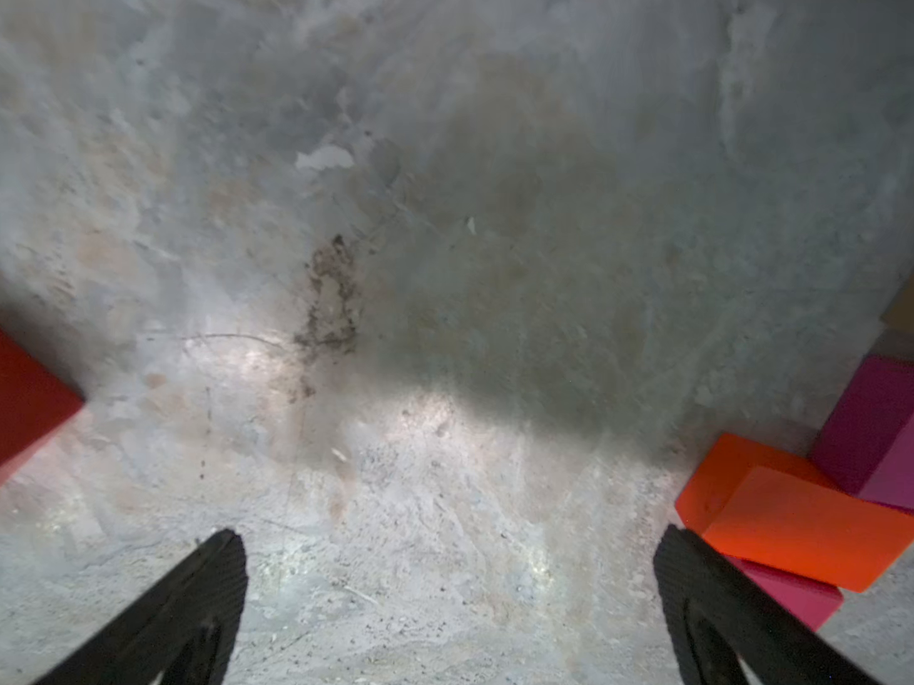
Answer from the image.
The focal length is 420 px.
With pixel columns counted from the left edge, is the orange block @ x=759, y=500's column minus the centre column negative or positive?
positive

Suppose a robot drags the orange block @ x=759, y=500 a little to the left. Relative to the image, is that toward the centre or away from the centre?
toward the centre

